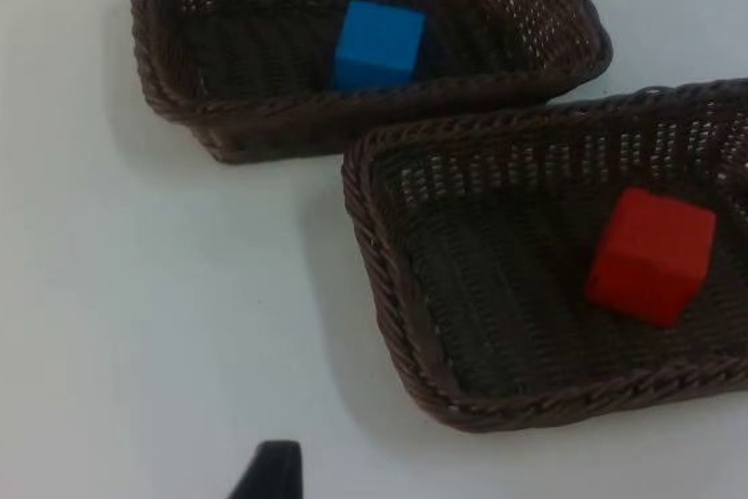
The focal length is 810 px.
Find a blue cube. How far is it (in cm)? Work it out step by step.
Pixel: (378, 45)
Edges: (337, 43), (418, 58)
Size in the image = sqrt((418 - 337)^2 + (58 - 43)^2) = 82 px
Real size: about 5.1 cm
Depth = focal length * real size / size in the image = 810 * 5.1 / 82 = 50.4 cm
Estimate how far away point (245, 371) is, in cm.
44.7
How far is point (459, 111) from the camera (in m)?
0.499
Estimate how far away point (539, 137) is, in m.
0.487
